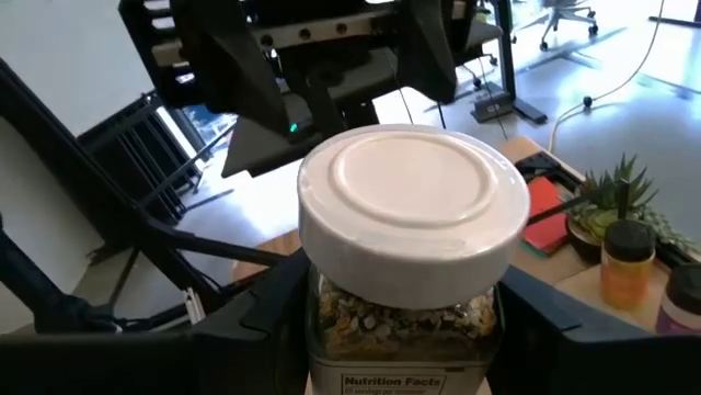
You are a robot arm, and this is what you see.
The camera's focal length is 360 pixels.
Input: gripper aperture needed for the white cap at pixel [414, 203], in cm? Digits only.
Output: 4.1
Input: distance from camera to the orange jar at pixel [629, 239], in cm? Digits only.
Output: 37.6
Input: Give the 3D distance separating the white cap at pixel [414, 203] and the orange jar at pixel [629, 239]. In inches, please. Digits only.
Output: 16.6
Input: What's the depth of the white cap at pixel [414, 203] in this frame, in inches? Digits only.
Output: 2.5
